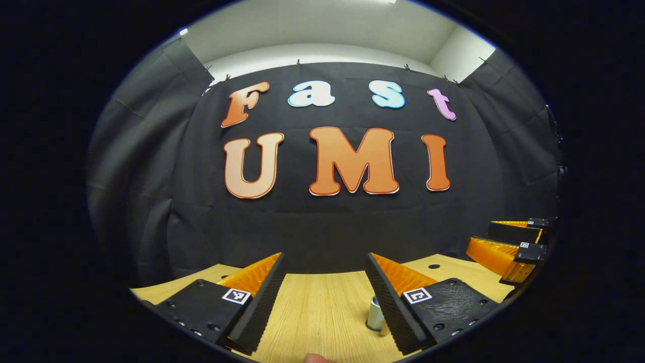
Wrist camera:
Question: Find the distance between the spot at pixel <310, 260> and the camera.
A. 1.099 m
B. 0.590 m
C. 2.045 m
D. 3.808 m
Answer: B

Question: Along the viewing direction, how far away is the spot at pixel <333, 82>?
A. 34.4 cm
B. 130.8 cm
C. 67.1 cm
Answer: C

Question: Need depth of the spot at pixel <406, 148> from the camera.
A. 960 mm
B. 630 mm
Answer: B

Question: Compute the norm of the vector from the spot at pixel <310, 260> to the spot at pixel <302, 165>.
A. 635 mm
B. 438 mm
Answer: B

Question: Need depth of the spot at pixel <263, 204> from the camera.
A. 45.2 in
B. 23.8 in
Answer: B

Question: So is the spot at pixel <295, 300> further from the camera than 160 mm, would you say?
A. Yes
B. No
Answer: A

